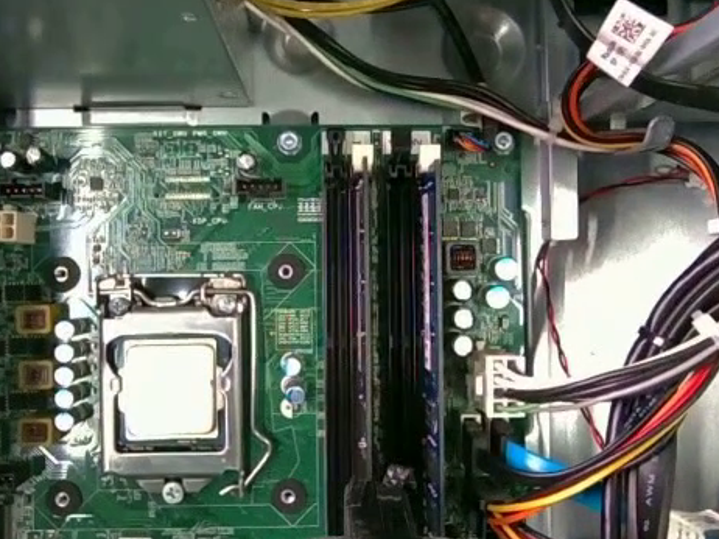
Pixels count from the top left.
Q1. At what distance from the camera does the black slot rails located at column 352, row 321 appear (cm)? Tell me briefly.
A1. I'd estimate 20.3 cm.

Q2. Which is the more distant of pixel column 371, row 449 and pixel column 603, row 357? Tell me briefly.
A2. Pixel column 603, row 357, I'd say.

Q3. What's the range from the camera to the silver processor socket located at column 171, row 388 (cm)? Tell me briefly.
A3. I'd say 20.0 cm.

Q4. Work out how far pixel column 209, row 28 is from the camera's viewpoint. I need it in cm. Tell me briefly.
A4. Somewhere near 14.8 cm.

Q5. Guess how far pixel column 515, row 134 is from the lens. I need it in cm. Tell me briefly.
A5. About 21.2 cm from the camera.

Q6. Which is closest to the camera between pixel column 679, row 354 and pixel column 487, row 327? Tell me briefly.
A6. Pretty sure it's pixel column 679, row 354.

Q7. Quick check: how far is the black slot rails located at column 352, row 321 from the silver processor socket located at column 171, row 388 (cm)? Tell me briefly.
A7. Somewhere around 6.3 cm.

